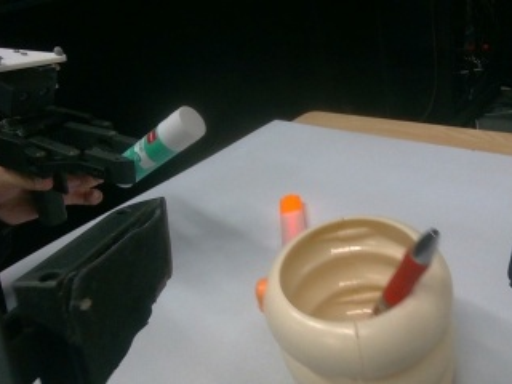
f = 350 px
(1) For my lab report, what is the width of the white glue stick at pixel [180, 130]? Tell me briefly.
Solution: 2.4 cm, roughly.
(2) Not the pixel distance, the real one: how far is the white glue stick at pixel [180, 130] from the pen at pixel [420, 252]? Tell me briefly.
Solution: It's about 18.8 cm.
